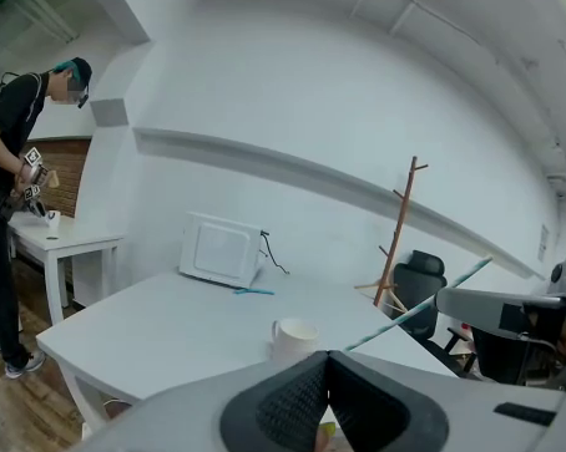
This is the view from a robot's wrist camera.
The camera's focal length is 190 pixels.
Query: I want to know how far the white cup located at [291, 340] is from the camera.
Result: It's roughly 0.31 m from the lens.
Query: Assess if the spot at [302, 282] is at a larger distance from the camera than the spot at [499, 262].
Result: No.
Query: Depth to the spot at [276, 91], please.
Result: 1.20 m from the camera.
Query: what's the real distance the white cup located at [291, 340] to the spot at [499, 262]
Result: Roughly 2.63 m.
Query: is the spot at [215, 206] nearer to camera compared to the spot at [456, 315]
Result: No.
Query: From the camera, how far is the spot at [420, 152]?
Result: Depth: 1.20 m.
